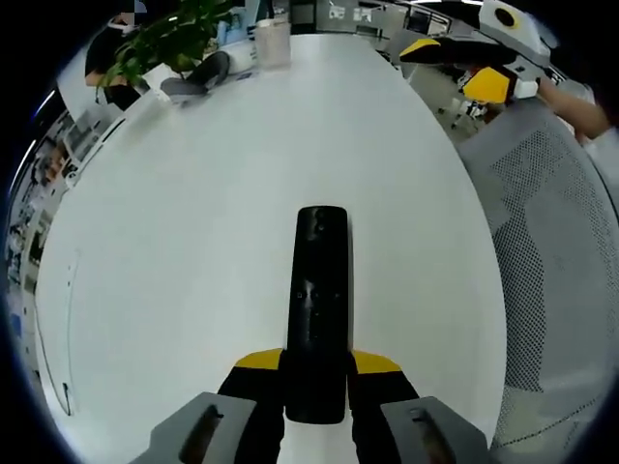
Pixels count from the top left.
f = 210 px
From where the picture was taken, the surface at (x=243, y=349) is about 126 millimetres away.
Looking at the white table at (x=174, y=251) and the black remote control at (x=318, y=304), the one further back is the white table.
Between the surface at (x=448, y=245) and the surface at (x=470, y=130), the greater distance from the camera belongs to the surface at (x=470, y=130).
